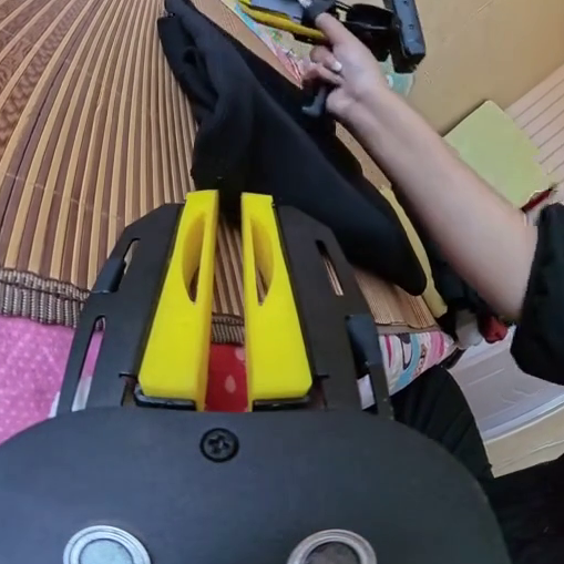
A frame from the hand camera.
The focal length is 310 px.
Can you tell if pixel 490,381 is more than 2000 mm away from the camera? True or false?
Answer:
True
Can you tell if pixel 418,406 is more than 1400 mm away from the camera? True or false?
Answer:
False
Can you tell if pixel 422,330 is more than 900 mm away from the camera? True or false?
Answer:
False
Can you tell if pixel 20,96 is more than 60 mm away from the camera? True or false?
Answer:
True
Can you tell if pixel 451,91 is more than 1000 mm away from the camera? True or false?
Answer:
True
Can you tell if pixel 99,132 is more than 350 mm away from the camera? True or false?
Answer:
False
